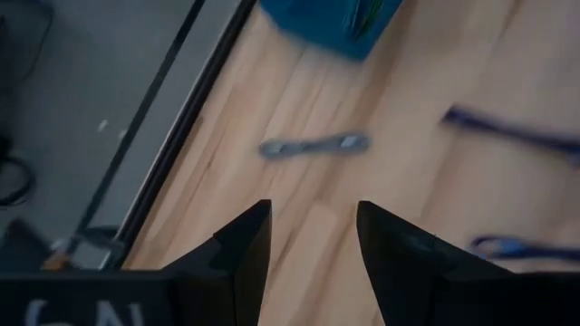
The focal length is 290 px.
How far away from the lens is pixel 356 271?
0.390m

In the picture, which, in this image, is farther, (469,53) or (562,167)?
(469,53)

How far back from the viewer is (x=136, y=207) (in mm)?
500

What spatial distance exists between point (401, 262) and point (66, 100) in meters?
2.482

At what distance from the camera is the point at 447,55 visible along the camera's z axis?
40.9cm

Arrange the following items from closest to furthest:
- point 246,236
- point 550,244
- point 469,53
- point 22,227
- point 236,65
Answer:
point 246,236, point 550,244, point 469,53, point 236,65, point 22,227

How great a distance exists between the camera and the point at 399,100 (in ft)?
1.366

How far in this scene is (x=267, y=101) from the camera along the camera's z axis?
47.7 cm

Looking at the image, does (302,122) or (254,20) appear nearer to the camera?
(302,122)

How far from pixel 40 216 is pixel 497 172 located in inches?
92.79

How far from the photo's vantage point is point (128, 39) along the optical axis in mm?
1891

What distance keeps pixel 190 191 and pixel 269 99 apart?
0.201 metres

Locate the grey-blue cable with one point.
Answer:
[312,144]

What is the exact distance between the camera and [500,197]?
0.358 meters

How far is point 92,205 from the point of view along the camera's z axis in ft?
5.589

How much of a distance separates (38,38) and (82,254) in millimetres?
1712

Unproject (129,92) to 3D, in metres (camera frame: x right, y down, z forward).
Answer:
(-1.001, -0.449, 1.791)

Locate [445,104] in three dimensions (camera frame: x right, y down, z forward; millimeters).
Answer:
(209, -83, 397)
